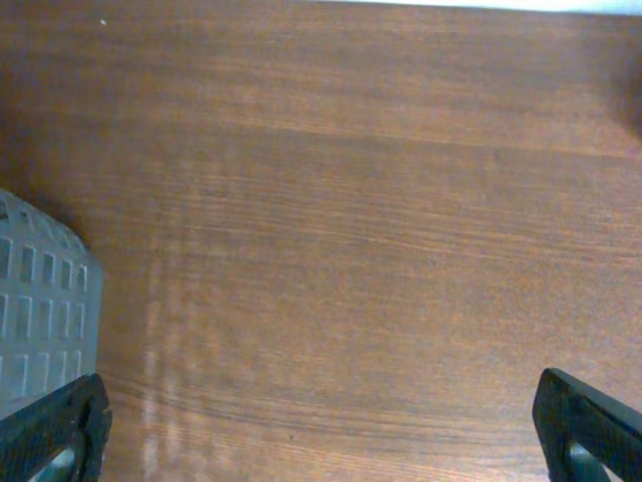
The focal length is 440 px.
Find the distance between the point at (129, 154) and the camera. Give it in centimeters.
43.4 cm
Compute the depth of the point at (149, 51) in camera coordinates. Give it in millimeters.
459 mm
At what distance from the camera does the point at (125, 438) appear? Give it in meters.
0.374 m
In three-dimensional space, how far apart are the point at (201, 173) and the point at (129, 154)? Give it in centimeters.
7.9 cm
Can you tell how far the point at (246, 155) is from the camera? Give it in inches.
16.6 in
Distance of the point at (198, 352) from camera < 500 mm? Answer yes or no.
Yes
